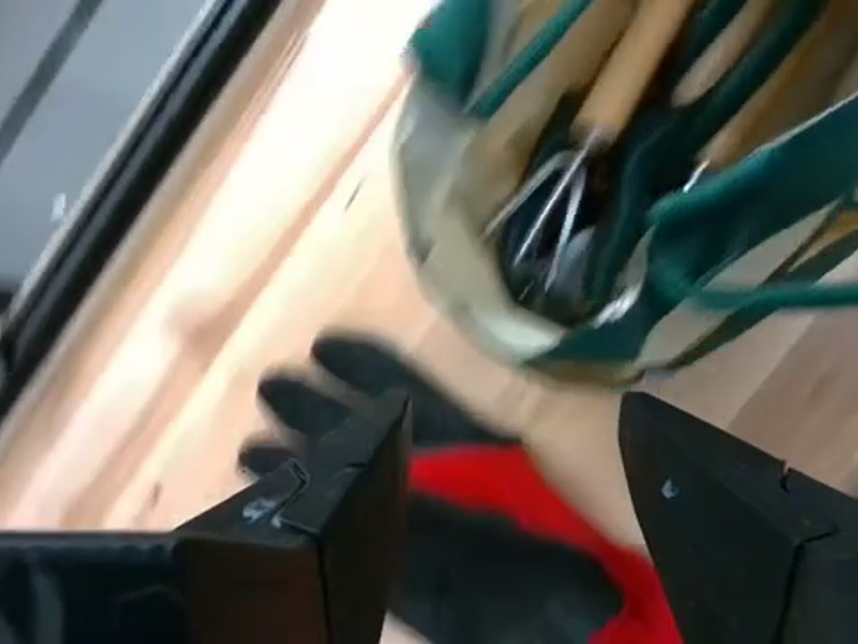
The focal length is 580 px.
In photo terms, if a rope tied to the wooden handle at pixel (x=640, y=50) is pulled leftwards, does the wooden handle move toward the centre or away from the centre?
Toward the centre.

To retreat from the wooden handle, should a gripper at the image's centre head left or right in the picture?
Left.

